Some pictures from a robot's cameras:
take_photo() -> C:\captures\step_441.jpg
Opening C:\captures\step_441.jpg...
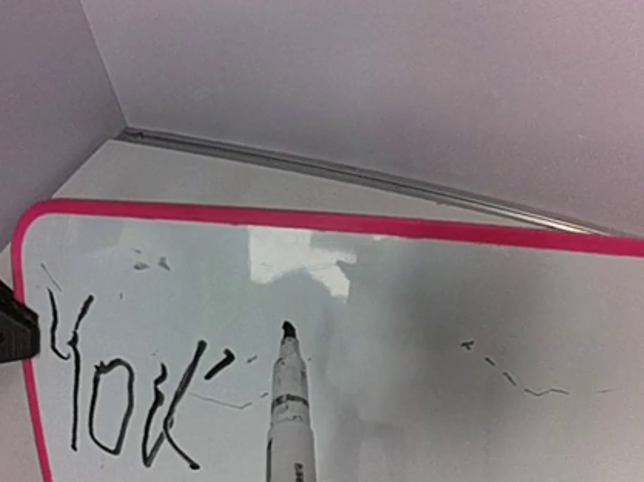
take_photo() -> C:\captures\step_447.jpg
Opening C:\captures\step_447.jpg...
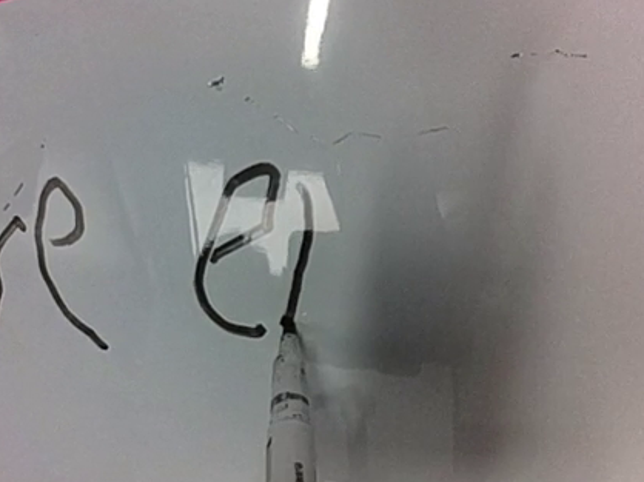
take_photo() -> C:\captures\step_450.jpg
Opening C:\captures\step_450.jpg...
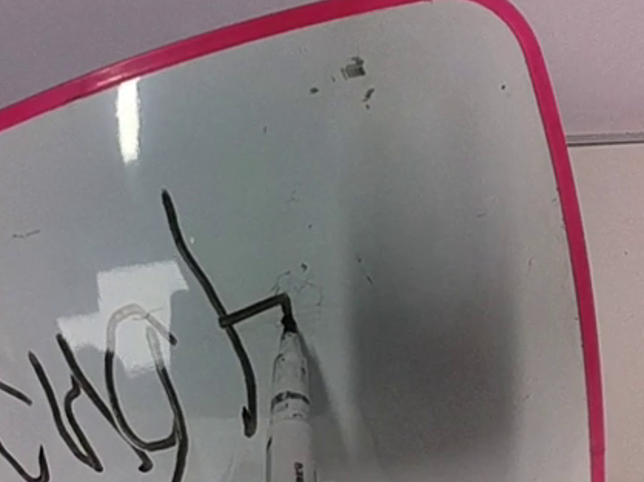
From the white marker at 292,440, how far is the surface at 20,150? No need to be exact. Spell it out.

Ten centimetres.

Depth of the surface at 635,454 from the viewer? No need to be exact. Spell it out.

Twenty-six centimetres.

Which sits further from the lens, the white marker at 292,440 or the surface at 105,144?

The surface at 105,144.

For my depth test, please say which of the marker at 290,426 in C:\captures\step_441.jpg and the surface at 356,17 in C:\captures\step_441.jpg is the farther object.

The surface at 356,17 in C:\captures\step_441.jpg.

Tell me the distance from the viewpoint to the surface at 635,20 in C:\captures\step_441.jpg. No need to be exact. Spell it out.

Thirty-seven centimetres.

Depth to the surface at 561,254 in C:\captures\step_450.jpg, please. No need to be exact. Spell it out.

Thirteen centimetres.

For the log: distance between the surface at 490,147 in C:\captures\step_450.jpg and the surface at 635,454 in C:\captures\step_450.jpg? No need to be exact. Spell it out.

Twenty-five centimetres.

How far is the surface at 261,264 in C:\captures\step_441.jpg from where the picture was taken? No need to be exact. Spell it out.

Eighteen centimetres.

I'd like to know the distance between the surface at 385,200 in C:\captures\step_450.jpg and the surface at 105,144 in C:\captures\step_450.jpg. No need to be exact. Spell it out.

Seven centimetres.

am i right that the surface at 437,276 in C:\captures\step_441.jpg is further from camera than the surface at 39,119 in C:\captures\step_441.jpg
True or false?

False.

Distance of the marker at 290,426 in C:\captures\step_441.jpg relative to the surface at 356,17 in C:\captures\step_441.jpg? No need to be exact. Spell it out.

Forty-eight centimetres.

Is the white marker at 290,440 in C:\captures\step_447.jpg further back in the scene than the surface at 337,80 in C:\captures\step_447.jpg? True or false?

False.

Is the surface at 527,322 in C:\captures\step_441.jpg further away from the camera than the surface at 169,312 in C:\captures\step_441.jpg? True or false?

False.

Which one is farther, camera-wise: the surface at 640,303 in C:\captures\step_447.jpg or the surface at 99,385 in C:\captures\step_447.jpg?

The surface at 99,385 in C:\captures\step_447.jpg.

